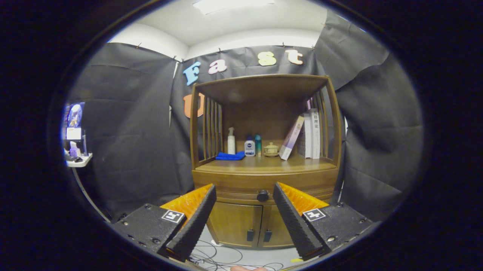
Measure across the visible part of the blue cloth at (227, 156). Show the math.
Actual size ≈ 15.0 cm
Endpoints: (215, 157), (244, 155)
Apparent size = sqrt((244 - 215)^2 + (157 - 155)^2) = 29 px
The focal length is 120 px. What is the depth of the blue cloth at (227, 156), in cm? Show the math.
Depth = focal length * actual size / apparent size = 120 * 15.0 / 29 = 62.1 cm
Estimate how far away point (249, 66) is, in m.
1.145
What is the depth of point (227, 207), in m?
0.386
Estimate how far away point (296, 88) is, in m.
0.485
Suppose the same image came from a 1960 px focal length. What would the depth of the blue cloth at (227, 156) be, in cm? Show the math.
Depth = focal length * actual size / apparent size = 1960 * 15.0 / 29 = 1013.8 cm
